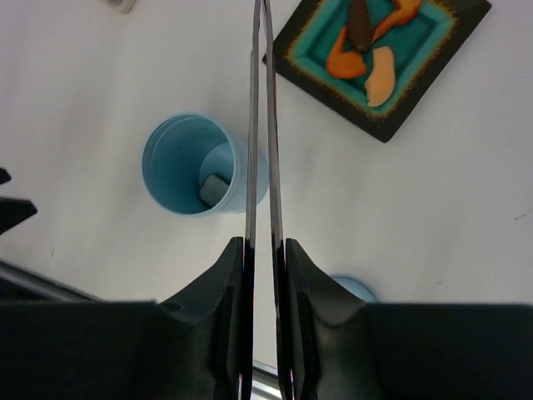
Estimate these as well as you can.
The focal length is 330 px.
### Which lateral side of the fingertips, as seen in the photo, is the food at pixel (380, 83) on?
right

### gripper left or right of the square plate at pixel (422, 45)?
left

